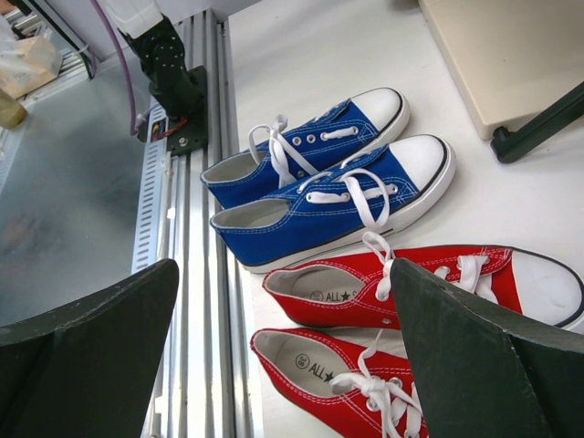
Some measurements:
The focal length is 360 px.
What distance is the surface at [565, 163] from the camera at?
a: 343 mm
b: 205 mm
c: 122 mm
a
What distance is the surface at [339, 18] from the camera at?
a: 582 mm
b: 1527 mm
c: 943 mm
a
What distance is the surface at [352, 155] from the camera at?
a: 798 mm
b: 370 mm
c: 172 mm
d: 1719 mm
b
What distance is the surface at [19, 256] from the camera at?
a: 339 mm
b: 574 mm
b
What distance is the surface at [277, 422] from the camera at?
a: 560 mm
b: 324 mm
b
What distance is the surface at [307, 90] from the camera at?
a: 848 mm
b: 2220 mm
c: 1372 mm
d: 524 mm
d
